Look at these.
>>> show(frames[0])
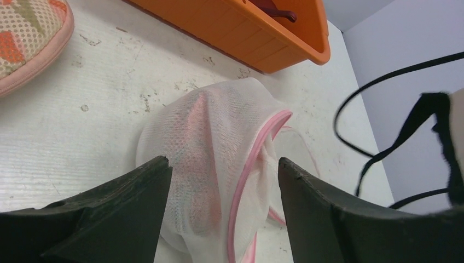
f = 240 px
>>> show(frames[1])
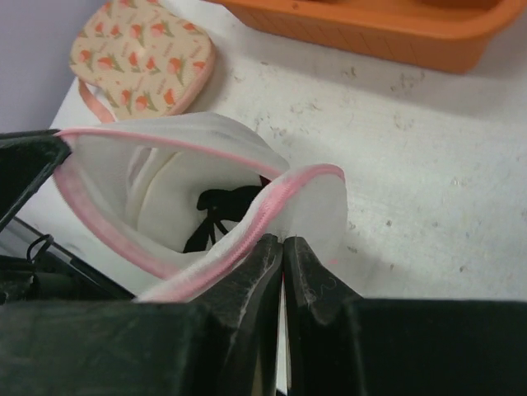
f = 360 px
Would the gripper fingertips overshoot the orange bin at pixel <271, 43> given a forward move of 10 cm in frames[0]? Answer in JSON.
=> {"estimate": false}
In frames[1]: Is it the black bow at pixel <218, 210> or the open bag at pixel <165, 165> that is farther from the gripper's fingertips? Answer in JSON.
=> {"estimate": "black bow"}
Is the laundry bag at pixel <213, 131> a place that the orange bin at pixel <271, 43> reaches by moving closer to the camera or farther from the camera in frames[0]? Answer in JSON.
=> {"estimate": "closer"}
